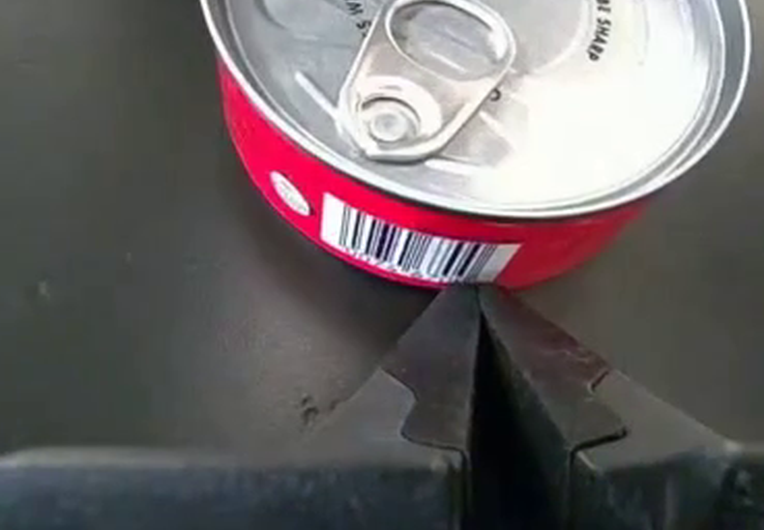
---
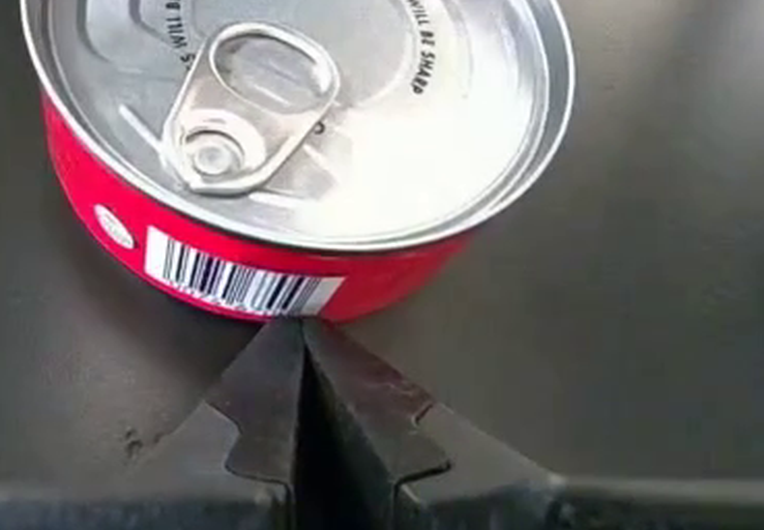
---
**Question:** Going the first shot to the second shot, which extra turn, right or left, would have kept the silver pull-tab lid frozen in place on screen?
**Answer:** left

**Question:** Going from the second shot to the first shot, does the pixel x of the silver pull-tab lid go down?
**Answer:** no

